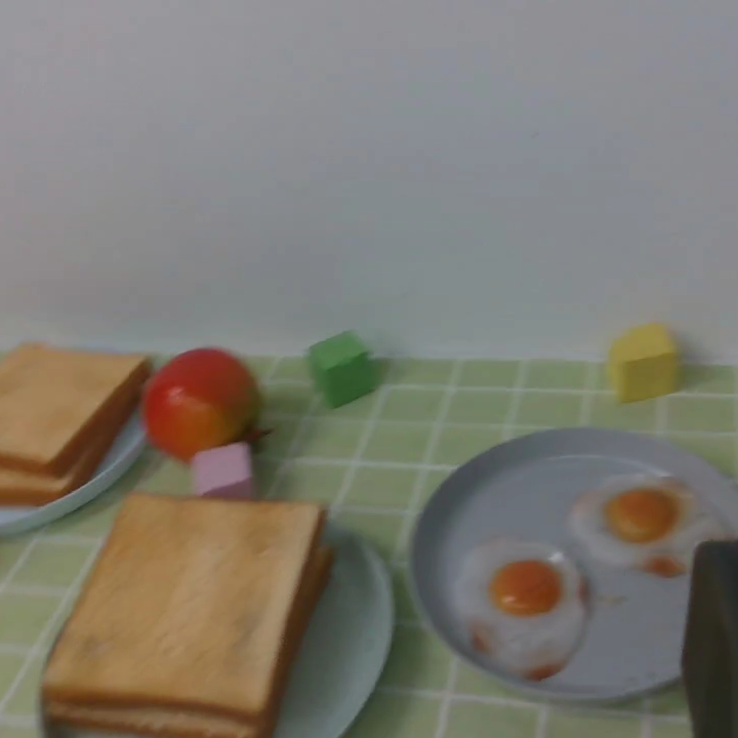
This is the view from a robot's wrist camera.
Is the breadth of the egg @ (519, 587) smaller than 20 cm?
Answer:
Yep
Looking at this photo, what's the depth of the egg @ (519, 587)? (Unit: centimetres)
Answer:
49.6 cm
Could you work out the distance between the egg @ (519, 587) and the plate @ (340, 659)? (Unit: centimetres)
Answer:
10.2 cm
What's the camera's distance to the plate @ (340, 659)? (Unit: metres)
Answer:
0.491 m
